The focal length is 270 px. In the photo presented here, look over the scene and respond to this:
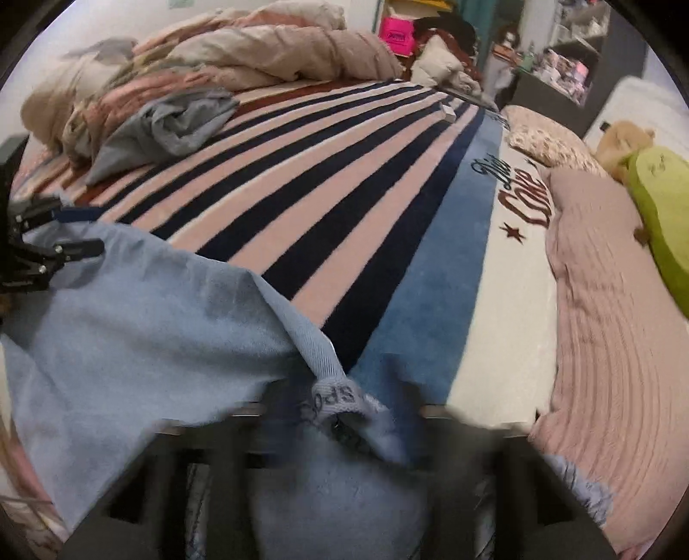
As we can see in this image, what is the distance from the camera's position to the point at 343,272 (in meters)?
0.21

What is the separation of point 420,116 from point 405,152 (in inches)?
11.13

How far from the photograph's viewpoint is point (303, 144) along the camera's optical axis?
0.35 m

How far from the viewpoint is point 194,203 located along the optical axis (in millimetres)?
249

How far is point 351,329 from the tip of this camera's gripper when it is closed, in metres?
0.06

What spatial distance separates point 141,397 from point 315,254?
171 mm

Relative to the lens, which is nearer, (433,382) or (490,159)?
(433,382)

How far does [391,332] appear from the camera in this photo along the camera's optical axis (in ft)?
0.61

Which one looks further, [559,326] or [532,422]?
[559,326]

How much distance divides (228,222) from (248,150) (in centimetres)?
16.9

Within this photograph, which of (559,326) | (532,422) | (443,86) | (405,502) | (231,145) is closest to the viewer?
(405,502)

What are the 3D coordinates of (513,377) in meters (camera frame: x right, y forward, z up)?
(0.139, 0.169, -0.067)

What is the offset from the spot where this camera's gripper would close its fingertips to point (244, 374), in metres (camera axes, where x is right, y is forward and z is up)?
(-0.053, 0.005, -0.008)

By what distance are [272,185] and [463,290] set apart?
0.23 metres

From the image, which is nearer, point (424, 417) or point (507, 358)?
point (424, 417)

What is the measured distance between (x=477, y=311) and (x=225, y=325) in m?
0.20

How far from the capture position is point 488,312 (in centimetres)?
20.5

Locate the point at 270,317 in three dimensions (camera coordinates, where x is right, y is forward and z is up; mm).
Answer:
(-39, 148, -14)

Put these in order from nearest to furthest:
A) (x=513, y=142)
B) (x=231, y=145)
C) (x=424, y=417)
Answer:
(x=424, y=417)
(x=231, y=145)
(x=513, y=142)

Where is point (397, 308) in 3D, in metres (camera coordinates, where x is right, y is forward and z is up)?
(0.045, 0.199, -0.012)

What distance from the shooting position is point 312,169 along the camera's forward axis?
0.31 meters

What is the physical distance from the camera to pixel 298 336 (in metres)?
0.13

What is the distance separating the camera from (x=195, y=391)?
124 mm

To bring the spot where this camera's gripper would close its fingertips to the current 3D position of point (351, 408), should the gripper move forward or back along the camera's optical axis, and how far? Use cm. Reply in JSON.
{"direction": "back", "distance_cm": 3.1}

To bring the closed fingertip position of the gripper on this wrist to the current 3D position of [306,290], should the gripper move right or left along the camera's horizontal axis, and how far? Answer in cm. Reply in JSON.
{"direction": "left", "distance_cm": 2.5}

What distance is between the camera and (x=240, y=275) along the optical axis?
0.503ft

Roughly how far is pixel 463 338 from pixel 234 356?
0.539ft
